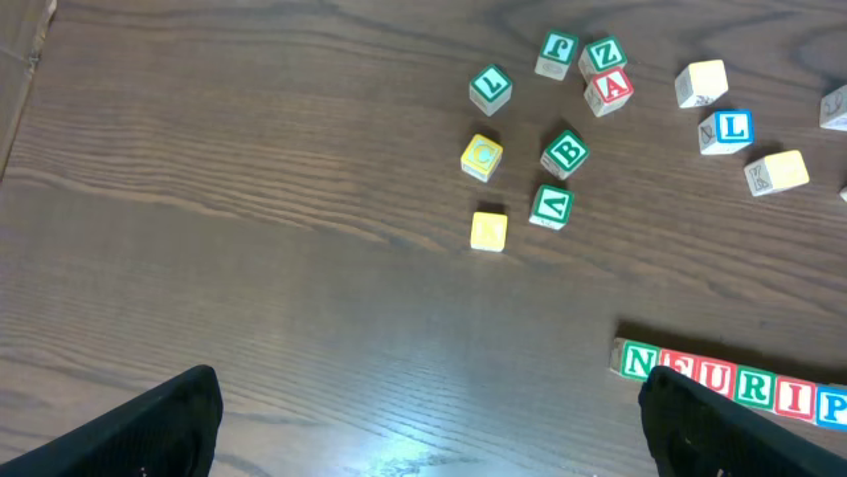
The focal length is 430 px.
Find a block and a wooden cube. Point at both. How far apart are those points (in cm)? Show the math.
Block: pixel (702, 84), depth ~ 38.5 cm
Wooden cube: pixel (777, 172), depth ~ 36.8 cm
Gap in the image plane ~ 9.9 cm
Depth gap = 38.5 - 36.8 = 1.7 cm
Distance = sqrt(gap in the image plane**2 + depth gap**2) = sqrt(9.9**2 + 1.7**2) = 10.0 cm
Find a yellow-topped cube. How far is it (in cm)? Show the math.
Position in the image: (483, 153)
Edges: (472, 175), (490, 140)
Size in the image = sqrt((490 - 472)**2 + (175 - 140)**2) = 39 px
Actual size ~ 3.6 cm
Distance = focal length * actual size / size in the image = 430 * 3.6 / 39 = 39.7 cm
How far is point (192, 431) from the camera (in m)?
0.085
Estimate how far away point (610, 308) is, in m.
0.396
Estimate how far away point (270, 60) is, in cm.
46.9
